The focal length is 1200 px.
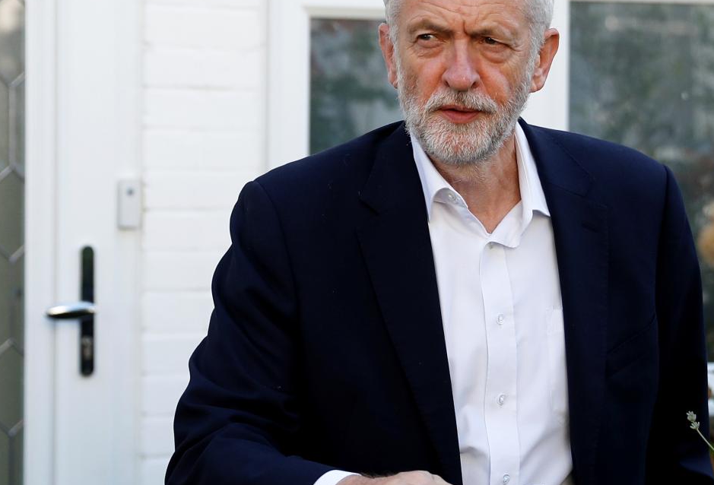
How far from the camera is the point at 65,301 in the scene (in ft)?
10.3

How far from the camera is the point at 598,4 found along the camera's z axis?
3527 mm

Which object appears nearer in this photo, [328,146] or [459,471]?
[459,471]

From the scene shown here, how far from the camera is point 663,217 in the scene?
1.93m

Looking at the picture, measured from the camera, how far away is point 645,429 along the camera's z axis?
182 centimetres

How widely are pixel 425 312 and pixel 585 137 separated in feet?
1.68

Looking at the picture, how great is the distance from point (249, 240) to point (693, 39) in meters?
2.22

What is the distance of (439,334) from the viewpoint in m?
1.70

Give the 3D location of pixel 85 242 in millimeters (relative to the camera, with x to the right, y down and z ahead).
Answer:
(-710, -1, 3150)

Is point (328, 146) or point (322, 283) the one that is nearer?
point (322, 283)

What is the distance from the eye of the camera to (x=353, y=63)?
338cm

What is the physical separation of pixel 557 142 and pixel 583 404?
1.56 ft

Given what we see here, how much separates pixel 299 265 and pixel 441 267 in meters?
0.22

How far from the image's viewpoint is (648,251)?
188 centimetres

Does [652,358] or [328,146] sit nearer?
[652,358]

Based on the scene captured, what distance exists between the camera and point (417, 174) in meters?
1.84

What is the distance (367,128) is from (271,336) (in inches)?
67.6

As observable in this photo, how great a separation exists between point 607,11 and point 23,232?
1777 mm

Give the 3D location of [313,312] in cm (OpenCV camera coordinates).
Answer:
(-6, 10, 174)

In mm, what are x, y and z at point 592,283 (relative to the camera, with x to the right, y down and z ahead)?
(355, 62, 1812)

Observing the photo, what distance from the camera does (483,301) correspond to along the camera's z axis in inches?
71.2
